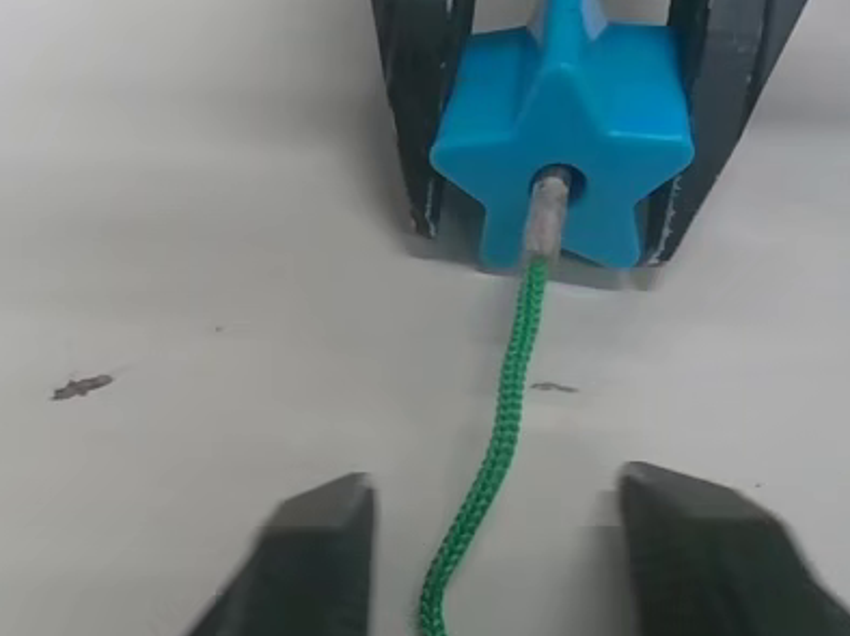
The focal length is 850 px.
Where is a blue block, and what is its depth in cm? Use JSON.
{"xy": [579, 89], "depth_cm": 10.1}
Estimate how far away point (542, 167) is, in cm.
10.9
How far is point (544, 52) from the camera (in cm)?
10.3
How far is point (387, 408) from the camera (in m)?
0.113
